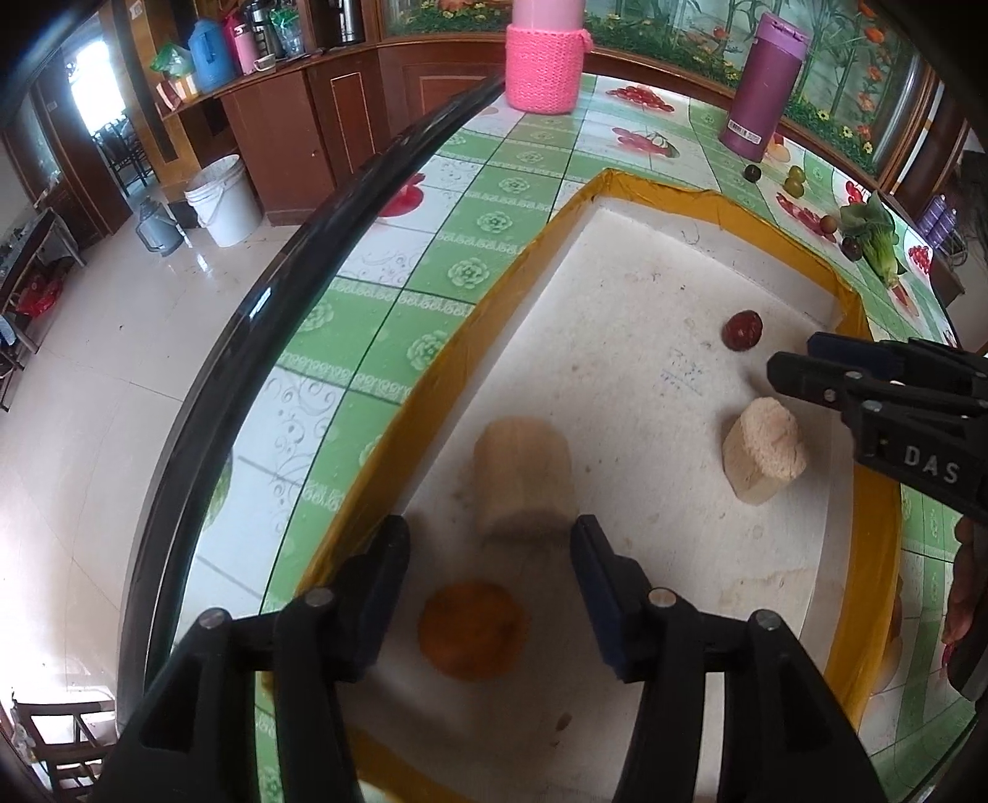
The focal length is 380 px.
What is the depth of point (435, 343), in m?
0.162
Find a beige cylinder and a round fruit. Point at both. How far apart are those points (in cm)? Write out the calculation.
Beige cylinder: at (523, 469), depth ~ 10.7 cm
Round fruit: at (742, 333), depth ~ 15.6 cm
Difference in the image plane ~ 13.2 cm
Depth difference = 15.6 - 10.7 = 4.9 cm
Straight-line distance = sqrt(difference in the image plane**2 + depth difference**2) = sqrt(13.2**2 + 4.9**2) = 14.1 cm
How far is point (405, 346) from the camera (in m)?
0.162
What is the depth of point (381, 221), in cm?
19.7
